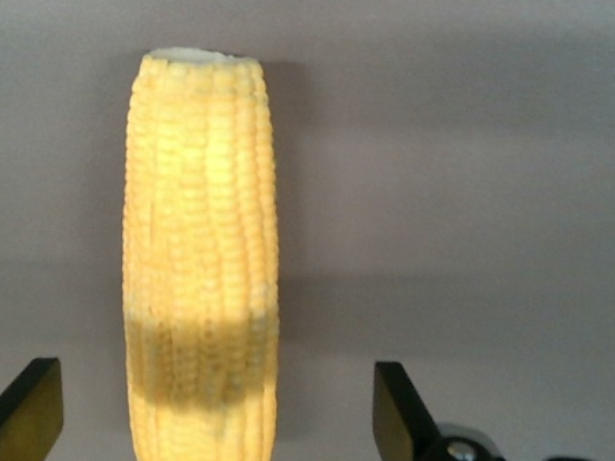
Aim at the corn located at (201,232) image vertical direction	up
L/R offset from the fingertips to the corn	left 4 millimeters
